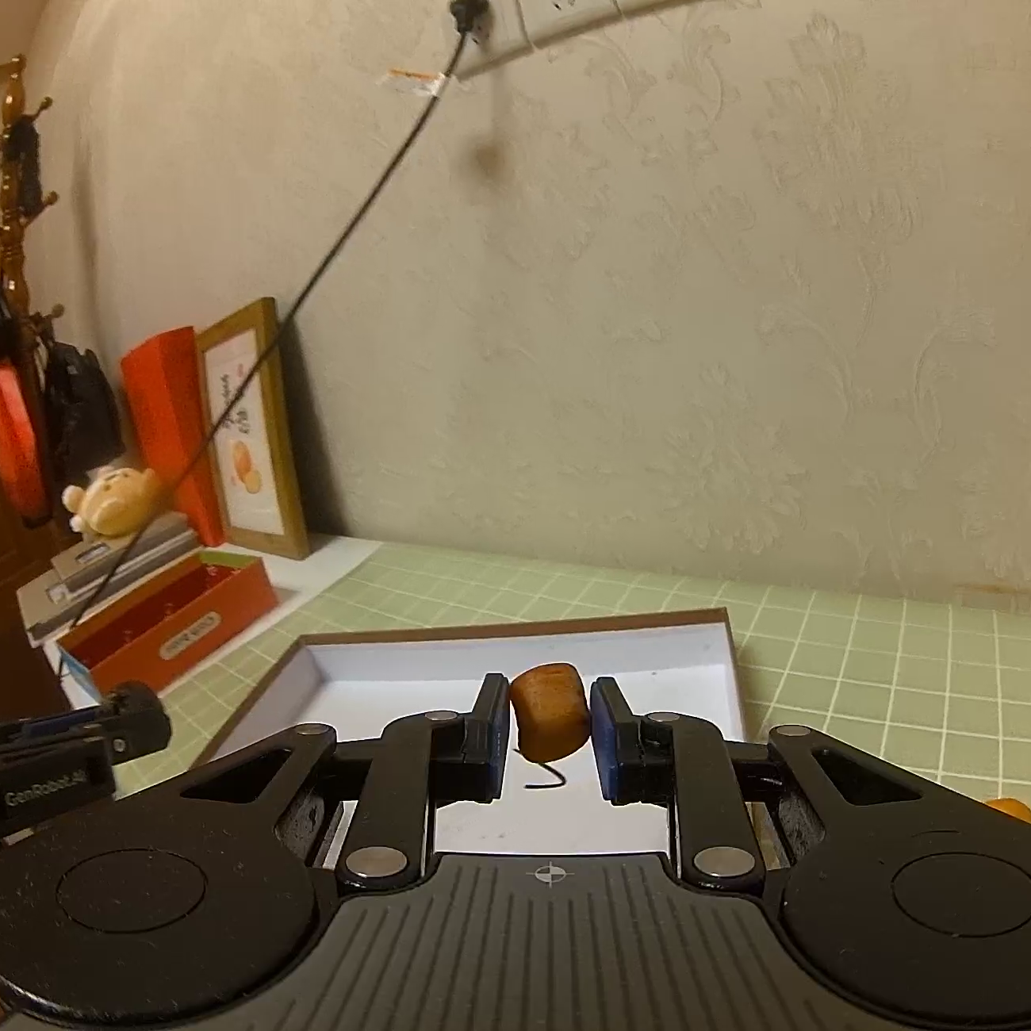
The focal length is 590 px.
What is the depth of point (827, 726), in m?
0.314
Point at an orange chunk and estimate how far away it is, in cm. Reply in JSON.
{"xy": [549, 710], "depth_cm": 12.2}
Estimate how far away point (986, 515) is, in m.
0.358
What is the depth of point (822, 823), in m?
0.062
